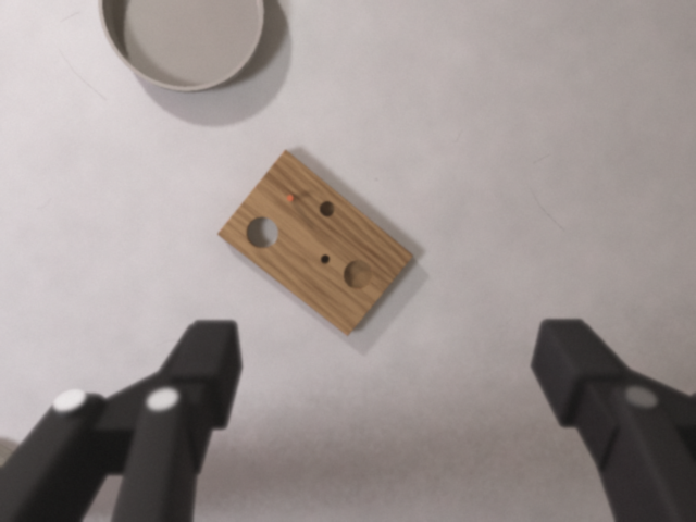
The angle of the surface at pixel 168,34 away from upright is 90 degrees.
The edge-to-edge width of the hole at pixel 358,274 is 0.024 metres.
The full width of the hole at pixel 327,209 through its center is 0.012 metres.
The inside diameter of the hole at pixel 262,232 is 0.025 metres.
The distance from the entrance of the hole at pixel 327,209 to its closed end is 0.009 metres.
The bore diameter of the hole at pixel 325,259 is 0.008 metres.
